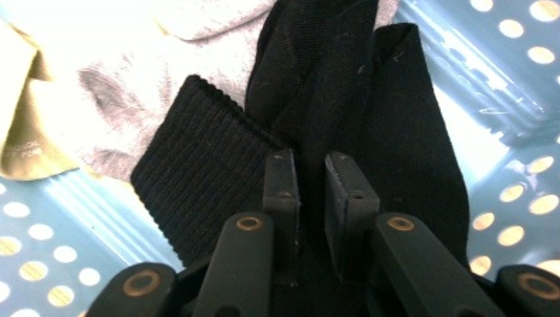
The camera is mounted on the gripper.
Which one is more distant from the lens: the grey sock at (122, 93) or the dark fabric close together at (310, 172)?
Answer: The grey sock.
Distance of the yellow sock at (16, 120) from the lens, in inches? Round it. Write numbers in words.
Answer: Six inches.
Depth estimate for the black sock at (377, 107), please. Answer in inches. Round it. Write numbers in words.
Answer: Four inches.
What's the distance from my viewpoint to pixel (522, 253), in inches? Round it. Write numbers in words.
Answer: Four inches.
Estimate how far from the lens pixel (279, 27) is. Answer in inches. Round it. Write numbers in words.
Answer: Five inches.
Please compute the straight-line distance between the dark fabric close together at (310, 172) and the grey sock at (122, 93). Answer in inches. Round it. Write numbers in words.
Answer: Three inches.
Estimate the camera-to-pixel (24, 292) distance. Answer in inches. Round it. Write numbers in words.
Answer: Five inches.
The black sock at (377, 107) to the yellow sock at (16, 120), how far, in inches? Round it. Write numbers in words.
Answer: Six inches.
